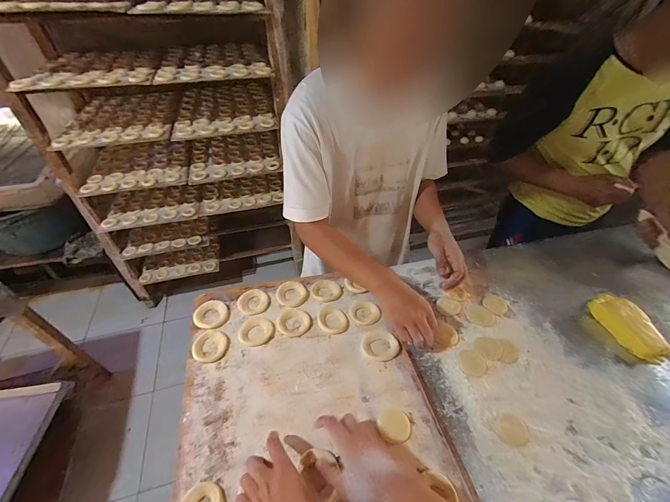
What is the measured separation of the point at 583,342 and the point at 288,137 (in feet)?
2.55

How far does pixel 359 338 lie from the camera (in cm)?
62.5

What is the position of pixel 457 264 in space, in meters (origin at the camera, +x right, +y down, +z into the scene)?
(0.273, 0.030, 0.667)

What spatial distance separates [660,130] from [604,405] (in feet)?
2.53

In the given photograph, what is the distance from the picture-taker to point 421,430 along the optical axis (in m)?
0.51

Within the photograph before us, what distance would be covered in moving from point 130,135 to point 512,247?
1.41m

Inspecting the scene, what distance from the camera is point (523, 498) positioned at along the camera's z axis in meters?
0.46

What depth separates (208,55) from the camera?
1.31m

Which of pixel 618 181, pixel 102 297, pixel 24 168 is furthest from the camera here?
pixel 102 297

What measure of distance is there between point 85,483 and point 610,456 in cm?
167.0

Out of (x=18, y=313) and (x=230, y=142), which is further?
(x=230, y=142)

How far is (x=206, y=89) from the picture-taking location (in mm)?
1544

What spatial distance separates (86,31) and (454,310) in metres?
1.86

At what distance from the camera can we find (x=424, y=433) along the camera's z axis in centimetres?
50.4

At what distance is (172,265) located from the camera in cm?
174.4

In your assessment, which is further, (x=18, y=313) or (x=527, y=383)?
(x=18, y=313)

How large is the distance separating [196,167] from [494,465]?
4.855 ft

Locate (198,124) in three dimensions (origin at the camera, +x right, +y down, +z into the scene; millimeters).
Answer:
(-575, -534, 1258)

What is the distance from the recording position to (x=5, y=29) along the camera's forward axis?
1.14 metres

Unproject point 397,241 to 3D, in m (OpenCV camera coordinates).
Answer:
(0.180, -0.028, 0.862)

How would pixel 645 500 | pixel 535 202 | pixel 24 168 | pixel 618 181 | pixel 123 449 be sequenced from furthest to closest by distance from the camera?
pixel 24 168, pixel 123 449, pixel 535 202, pixel 618 181, pixel 645 500

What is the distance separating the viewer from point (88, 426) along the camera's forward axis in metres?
1.26

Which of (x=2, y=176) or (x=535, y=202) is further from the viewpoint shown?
(x=2, y=176)
